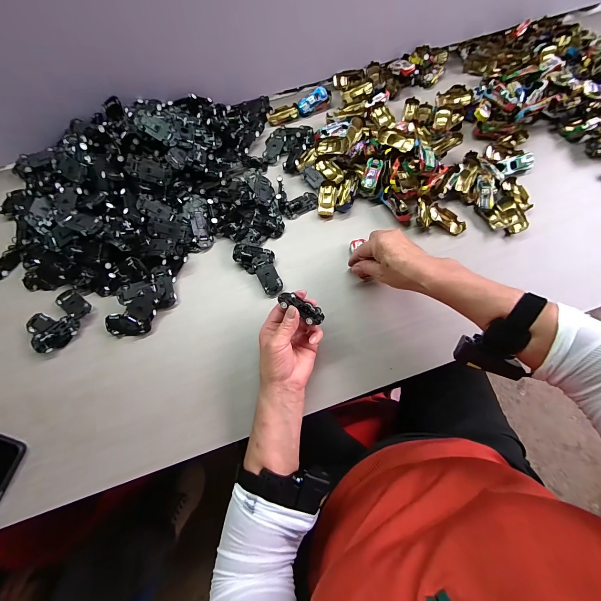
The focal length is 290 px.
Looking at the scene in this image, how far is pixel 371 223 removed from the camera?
484 millimetres

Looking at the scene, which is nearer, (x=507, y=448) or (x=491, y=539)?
(x=491, y=539)

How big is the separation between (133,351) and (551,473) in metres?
1.282

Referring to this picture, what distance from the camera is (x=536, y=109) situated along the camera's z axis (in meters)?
0.502

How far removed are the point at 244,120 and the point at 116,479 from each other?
0.615 metres

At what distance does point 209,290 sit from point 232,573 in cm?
34.9

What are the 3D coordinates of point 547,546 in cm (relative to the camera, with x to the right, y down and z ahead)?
(17.3, 17.2, 20.4)

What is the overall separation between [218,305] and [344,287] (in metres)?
0.195

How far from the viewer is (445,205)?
490 mm

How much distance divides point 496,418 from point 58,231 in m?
0.780

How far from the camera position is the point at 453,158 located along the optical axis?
52.4cm

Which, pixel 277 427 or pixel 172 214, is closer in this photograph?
pixel 277 427

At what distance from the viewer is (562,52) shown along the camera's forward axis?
546 millimetres

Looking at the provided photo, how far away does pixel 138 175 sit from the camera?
44.1cm

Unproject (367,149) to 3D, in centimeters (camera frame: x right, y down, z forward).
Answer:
(11.4, -25.6, 49.6)

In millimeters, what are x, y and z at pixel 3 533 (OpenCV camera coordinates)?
(-625, 488, 614)

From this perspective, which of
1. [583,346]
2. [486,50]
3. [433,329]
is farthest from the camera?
[486,50]

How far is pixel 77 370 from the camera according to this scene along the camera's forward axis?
0.420 metres

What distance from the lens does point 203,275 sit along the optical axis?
0.467m

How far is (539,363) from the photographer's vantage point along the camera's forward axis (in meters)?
0.300

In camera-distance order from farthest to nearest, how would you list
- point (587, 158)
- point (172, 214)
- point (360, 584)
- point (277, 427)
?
point (587, 158) → point (172, 214) → point (277, 427) → point (360, 584)

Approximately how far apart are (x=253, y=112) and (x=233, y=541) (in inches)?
26.57

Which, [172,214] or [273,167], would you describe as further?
[273,167]
